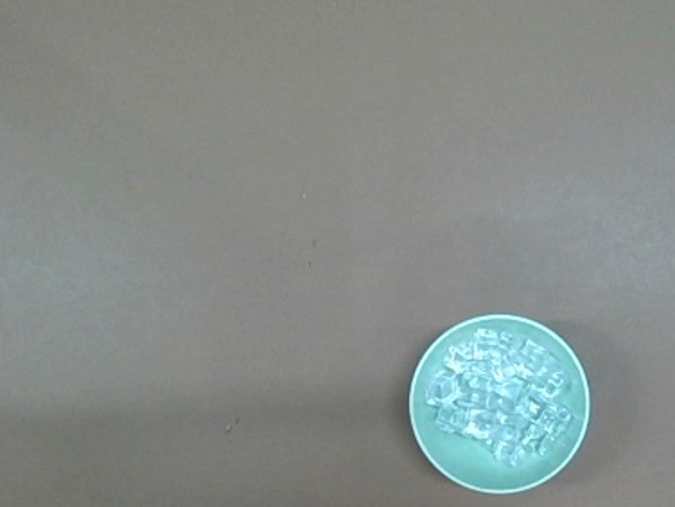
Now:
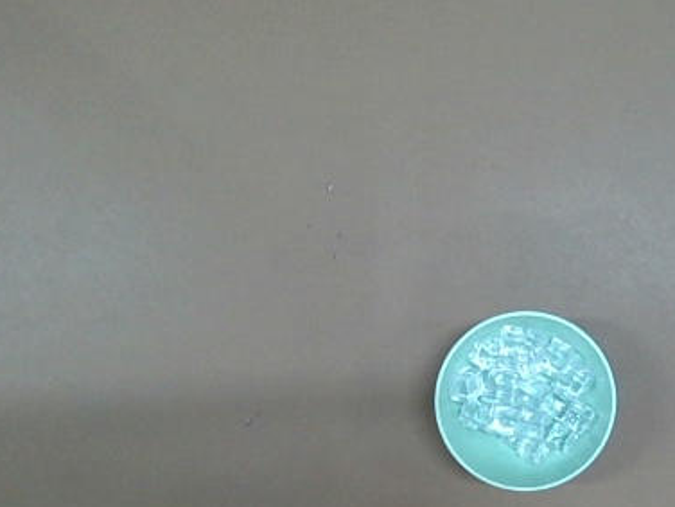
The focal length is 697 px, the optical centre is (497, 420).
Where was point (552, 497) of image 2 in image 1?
[529, 498]
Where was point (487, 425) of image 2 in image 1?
[463, 428]
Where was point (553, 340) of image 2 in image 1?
[528, 343]
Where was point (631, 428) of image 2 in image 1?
[607, 429]
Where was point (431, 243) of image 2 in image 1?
[405, 249]
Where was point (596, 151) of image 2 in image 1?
[567, 155]
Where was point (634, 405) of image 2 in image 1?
[610, 406]
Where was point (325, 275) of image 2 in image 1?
[301, 283]
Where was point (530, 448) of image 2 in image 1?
[506, 451]
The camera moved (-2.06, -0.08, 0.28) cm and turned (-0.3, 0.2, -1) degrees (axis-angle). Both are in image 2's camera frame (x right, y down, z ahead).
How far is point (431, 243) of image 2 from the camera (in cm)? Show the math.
Same point in image 1: (405, 249)
Lens distortion: small
With the camera's turn undone = (405, 249) rotated by (0.3, -0.2, 1) degrees = (405, 243)
Shift in x = 405 - 431 = -26 px
Pixels from centre = 405 - 497 = -92 px
Depth = (focal length * move right - pixels from centre * move ahead) / shift = (697 * (-2.06) - (-92) * 0.28) / (-26) = (-1435.82 - (-25.76)) / (-26) = -1410.06 / (-26) = 54.2 cm
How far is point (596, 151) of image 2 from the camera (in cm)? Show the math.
Same point in image 1: (567, 155)
Lens distortion: small
With the camera's turn undone = (567, 155) rotated by (0.3, -0.2, 1) degrees = (569, 152)
Shift in x = 569 - 596 = -27 px
Pixels from centre = 569 - 497 = 72 px
Depth = (focal length * move right - pixels from centre * move ahead) / shift = (697 * (-2.06) - 72 * 0.28) / (-27) = (-1435.82 - 20.16) / (-27) = -1455.98 / (-27) = 53.9 cm
